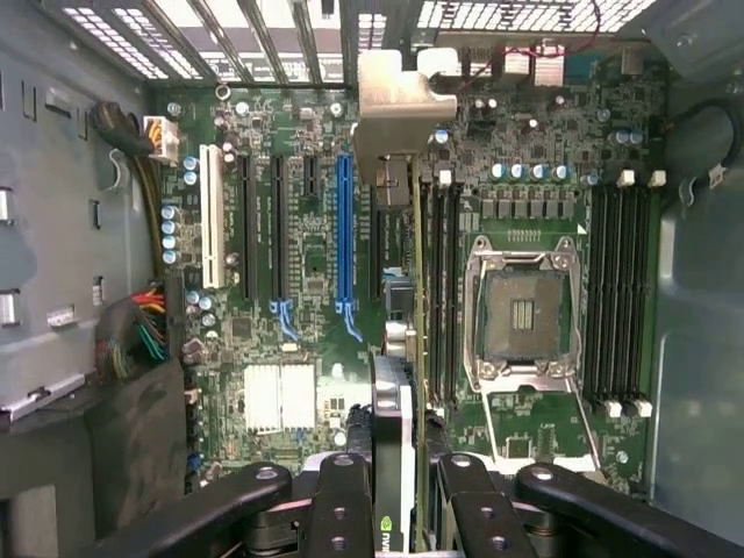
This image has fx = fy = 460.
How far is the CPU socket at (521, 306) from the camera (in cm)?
29.7
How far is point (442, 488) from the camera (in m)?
0.098
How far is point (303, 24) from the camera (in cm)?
20.2
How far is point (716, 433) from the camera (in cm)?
25.5
